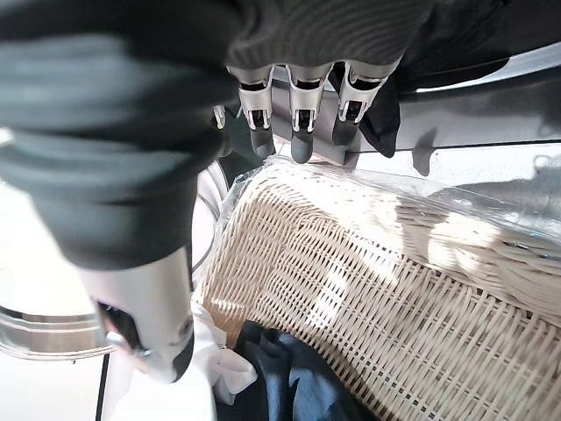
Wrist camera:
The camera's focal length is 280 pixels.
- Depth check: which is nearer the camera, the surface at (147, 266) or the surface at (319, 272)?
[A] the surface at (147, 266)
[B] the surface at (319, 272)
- [A] the surface at (147, 266)
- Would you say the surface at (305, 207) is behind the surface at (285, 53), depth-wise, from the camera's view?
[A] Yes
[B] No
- [A] Yes
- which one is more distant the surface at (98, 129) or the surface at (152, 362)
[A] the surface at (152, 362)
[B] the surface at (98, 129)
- [A] the surface at (152, 362)
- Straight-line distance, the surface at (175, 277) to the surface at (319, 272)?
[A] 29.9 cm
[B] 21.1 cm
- [B] 21.1 cm
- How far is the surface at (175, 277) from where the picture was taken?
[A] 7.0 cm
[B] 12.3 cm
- [A] 7.0 cm
